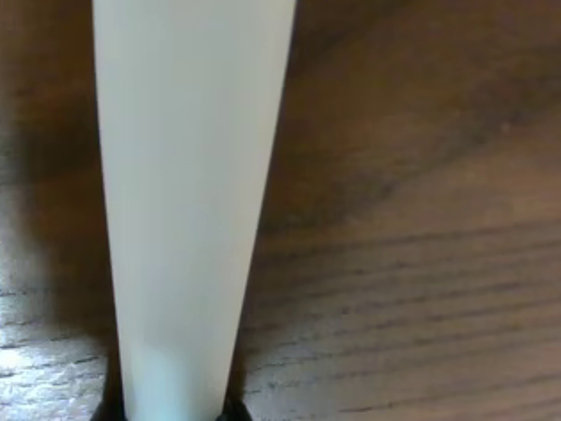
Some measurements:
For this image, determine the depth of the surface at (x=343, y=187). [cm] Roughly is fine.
8
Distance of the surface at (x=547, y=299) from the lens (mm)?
94
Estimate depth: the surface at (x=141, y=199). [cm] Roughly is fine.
8
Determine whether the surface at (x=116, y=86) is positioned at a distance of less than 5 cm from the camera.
Nope
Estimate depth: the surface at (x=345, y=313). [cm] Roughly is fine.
9
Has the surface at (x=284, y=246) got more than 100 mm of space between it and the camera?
Nope
